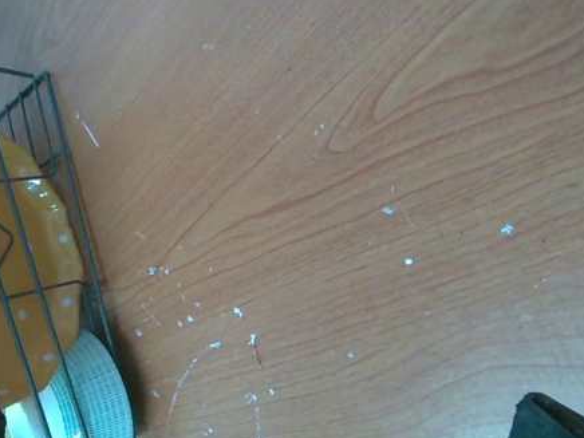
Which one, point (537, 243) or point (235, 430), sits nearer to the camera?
point (537, 243)

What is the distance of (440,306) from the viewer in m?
0.220

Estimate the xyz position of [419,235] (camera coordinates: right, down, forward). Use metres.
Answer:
(0.052, 0.007, 0.219)

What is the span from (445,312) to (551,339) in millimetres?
39

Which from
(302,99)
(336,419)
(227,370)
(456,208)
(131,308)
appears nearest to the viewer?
(456,208)

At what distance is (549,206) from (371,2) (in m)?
0.103

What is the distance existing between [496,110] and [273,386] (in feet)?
0.607

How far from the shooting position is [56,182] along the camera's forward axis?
39.2 cm

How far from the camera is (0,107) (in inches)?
17.11

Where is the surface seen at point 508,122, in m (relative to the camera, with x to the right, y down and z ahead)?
(0.075, -0.034, 0.190)

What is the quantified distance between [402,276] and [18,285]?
10.13 inches

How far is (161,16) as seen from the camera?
0.289 m

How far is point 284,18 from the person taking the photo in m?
0.239

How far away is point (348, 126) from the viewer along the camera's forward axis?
0.753 ft

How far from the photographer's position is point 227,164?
0.279m

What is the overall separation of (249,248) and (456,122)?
128 mm

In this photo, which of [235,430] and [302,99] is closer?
[302,99]

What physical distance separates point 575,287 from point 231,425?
0.720 ft

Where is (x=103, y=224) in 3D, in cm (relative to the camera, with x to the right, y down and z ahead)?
(-13.6, 0.4, 36.9)

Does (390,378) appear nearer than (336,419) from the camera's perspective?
Yes

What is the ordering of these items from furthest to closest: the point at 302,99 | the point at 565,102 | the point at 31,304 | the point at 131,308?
the point at 131,308, the point at 31,304, the point at 302,99, the point at 565,102

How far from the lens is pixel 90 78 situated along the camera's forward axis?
1.127ft

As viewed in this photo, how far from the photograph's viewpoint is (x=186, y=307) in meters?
0.327
